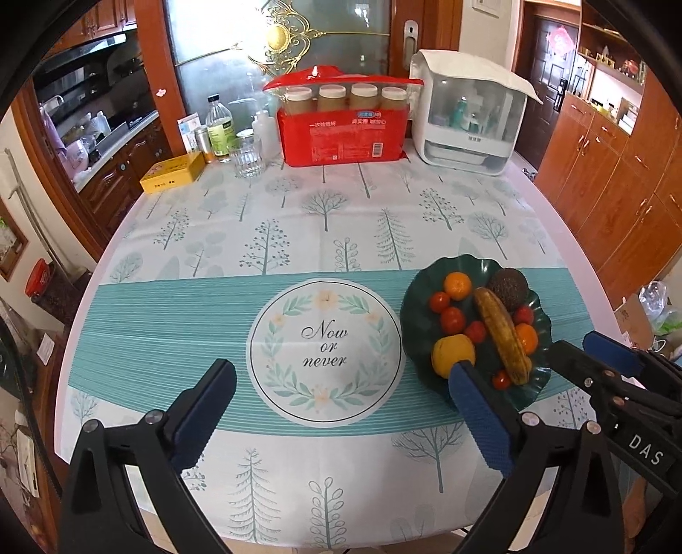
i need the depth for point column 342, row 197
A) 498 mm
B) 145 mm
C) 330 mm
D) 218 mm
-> A
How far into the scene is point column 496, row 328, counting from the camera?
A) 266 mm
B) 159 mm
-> A
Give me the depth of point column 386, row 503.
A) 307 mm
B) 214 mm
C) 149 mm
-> B
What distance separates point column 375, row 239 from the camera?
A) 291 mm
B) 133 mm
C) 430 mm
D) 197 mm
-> C
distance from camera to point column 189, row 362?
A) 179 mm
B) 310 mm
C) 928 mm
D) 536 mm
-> B
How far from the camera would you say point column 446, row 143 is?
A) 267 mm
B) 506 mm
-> B
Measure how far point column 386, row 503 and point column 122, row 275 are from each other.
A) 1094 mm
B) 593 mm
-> B
